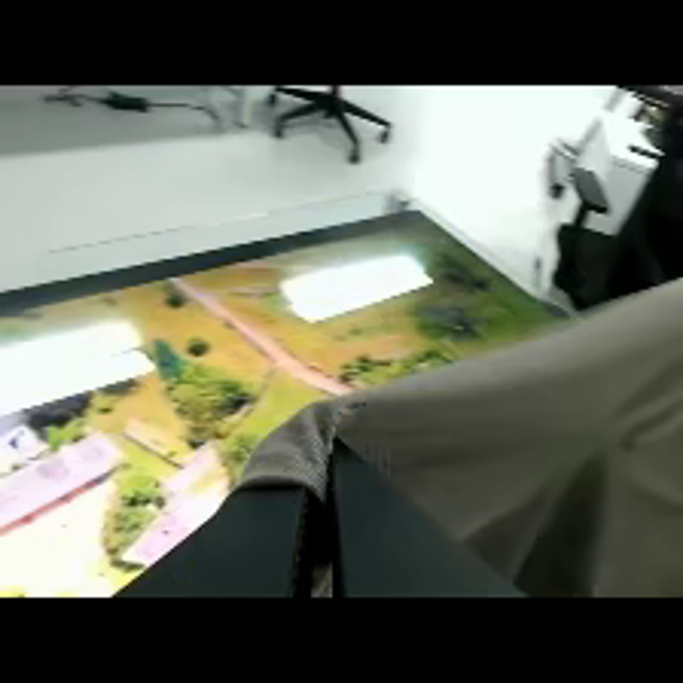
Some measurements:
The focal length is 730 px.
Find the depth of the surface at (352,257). 129.2 centimeters
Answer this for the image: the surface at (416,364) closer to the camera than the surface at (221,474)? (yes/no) no
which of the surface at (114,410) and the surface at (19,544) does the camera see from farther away the surface at (114,410)
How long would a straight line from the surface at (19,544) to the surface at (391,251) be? 83.7 centimeters
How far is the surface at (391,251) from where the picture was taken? 134.0 centimeters
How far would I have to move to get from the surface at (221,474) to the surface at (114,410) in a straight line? 15.8 centimeters
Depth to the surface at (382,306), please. 120.3 centimeters
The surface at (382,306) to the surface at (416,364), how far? 14.1 centimeters
